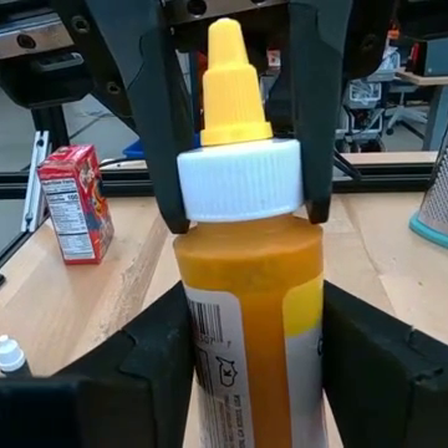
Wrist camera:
1. I'd like to know the width of the white cap at x=240, y=179. Use centimeters.
1.5 cm
2. Which one is farther, camera-wise: the white cap at x=240, y=179 or the red carton?
The red carton
3. I want to know how far the yellow squeeze bottle is from the camera. Use centimeters.
7.9 cm
4. Find the bigger object: the red carton or the white cap at x=240, y=179.
The red carton
